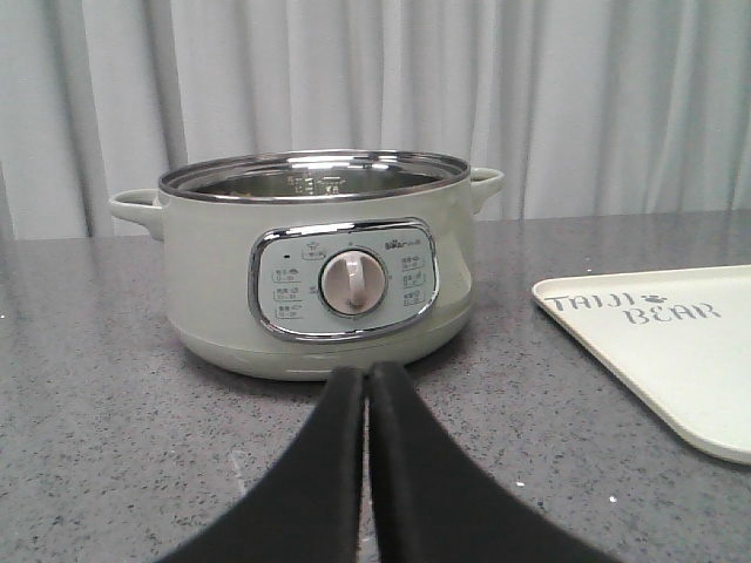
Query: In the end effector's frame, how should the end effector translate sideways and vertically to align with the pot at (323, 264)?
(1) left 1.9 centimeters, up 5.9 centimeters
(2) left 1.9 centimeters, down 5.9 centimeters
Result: (2)
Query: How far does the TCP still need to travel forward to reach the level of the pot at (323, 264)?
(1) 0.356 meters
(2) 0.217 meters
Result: (2)
